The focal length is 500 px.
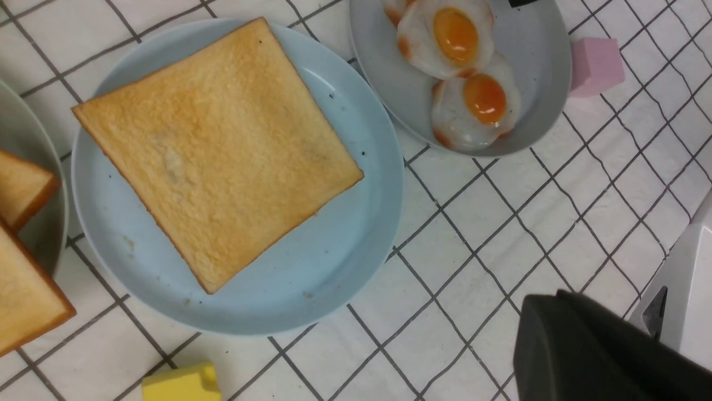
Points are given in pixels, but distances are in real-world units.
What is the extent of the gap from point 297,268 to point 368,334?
61 mm

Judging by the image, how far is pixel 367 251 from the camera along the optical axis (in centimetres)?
31.6

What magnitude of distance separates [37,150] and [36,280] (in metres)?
0.081

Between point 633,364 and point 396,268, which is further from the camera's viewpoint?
point 396,268

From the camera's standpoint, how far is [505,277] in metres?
0.360

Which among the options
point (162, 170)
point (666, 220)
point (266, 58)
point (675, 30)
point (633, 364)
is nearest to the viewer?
point (633, 364)

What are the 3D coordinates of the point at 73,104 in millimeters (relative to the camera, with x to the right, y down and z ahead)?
(-157, -56, 278)

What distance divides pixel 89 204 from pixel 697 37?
0.553 meters

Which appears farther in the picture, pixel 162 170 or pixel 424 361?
pixel 424 361

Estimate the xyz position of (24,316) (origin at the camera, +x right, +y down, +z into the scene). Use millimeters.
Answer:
(-136, 45, 205)

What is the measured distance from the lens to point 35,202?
0.232m

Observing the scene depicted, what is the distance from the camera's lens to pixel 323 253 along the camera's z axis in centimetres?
31.3

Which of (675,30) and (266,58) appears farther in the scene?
(675,30)

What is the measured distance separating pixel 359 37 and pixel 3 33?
0.690 feet

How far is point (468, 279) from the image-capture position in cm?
34.8

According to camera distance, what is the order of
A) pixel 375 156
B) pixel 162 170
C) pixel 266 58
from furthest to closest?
pixel 375 156
pixel 266 58
pixel 162 170

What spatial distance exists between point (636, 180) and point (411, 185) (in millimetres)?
212

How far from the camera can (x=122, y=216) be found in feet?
0.891

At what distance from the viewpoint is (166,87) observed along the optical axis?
266 mm

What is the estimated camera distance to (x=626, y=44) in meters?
0.456

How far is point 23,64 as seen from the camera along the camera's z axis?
27.2 cm

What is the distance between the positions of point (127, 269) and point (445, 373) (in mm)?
203

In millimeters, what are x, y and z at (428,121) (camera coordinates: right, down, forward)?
(49, -61, 360)
